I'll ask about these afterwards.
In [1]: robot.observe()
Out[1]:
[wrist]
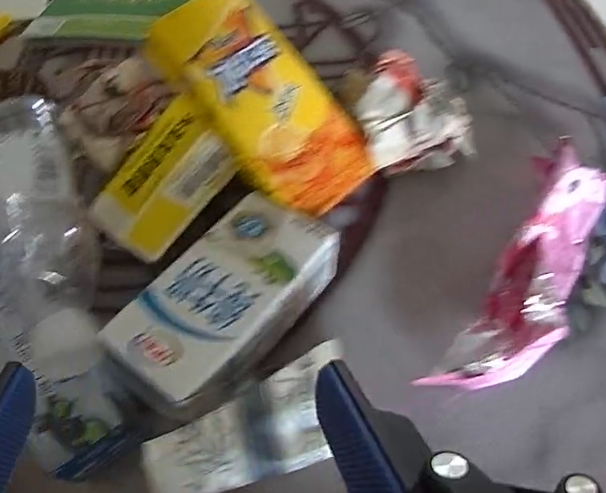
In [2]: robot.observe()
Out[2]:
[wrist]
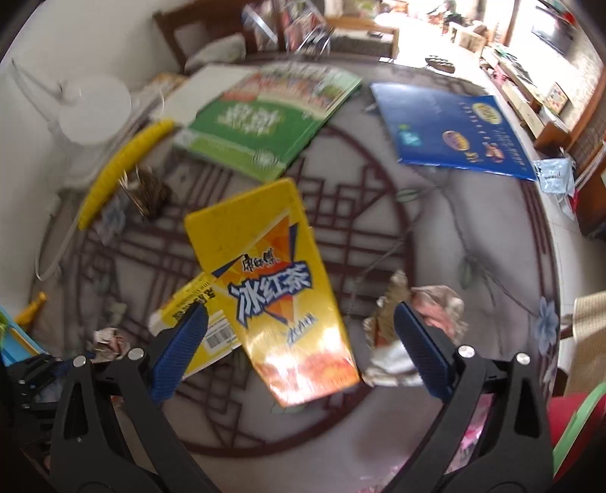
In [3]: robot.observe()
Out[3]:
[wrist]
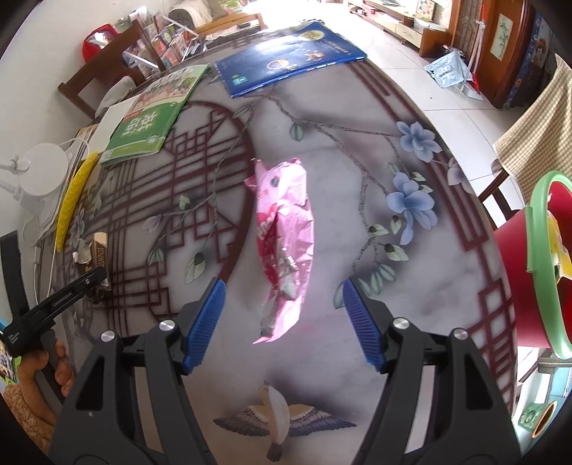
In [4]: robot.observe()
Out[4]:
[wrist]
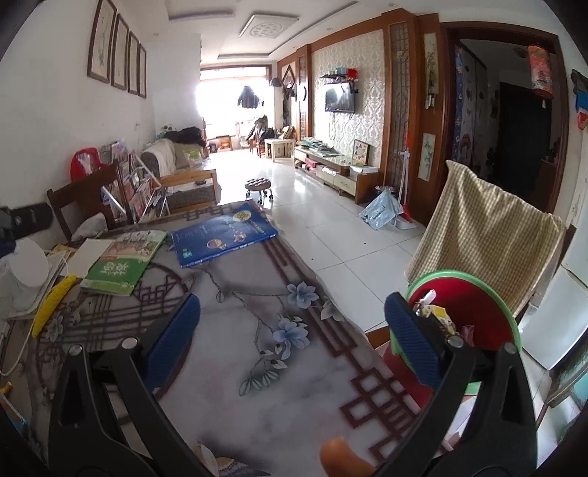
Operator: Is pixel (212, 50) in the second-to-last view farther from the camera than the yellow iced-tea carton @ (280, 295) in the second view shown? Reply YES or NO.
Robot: YES
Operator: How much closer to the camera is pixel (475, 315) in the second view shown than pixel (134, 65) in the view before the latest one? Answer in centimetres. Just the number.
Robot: 43.8
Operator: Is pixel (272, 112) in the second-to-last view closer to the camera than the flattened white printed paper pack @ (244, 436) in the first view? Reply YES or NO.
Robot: NO
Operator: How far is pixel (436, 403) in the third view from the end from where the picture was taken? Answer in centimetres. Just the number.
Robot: 13.4
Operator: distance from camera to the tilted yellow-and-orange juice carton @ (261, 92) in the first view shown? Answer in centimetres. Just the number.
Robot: 24.4
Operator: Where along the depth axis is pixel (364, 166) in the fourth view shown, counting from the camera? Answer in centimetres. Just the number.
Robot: 265.5
